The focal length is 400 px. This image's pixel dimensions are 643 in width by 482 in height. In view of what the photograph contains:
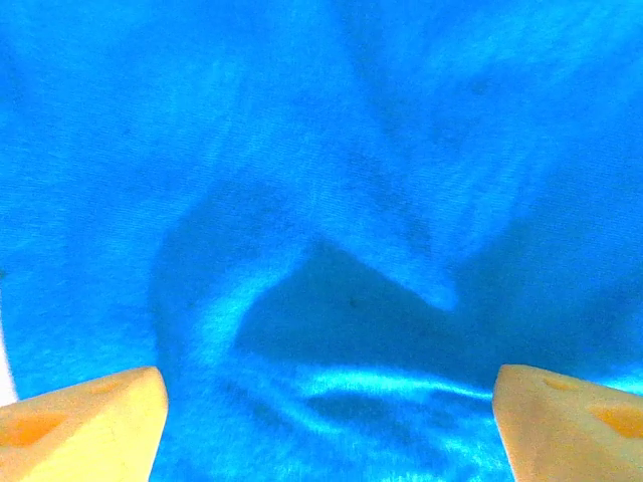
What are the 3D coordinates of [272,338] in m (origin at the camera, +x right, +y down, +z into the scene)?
(-0.013, 0.027, 0.107)

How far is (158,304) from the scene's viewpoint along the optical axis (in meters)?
0.107

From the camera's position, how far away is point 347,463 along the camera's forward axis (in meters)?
0.114

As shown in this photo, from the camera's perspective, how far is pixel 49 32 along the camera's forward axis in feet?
0.306

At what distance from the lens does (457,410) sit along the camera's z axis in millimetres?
108

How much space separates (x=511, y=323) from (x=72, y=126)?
0.400 ft

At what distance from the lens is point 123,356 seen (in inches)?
4.40

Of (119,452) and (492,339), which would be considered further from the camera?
(492,339)

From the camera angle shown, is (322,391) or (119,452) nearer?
(119,452)

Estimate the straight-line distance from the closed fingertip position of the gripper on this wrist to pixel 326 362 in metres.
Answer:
0.014

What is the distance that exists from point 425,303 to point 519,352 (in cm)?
2.8

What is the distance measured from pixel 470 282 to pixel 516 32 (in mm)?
59

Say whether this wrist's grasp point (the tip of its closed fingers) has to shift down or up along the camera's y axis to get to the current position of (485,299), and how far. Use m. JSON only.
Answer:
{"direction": "up", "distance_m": 0.020}

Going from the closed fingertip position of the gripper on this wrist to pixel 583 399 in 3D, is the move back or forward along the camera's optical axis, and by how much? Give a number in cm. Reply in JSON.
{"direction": "back", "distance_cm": 2.2}

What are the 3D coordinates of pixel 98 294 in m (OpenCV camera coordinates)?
(-0.061, 0.015, 0.108)

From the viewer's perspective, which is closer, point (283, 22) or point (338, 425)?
point (283, 22)

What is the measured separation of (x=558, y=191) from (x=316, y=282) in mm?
63

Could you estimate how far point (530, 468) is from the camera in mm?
79

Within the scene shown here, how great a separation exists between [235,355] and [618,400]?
0.087 m

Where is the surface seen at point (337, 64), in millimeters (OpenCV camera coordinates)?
(3, -40, 91)

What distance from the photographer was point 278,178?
0.097 m

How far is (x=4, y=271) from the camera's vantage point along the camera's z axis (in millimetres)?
109

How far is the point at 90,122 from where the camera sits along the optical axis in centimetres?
9.7

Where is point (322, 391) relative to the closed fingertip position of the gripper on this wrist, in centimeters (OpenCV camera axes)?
(-0.2, 0.7, 1.6)

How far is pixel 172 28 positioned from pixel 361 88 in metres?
0.046
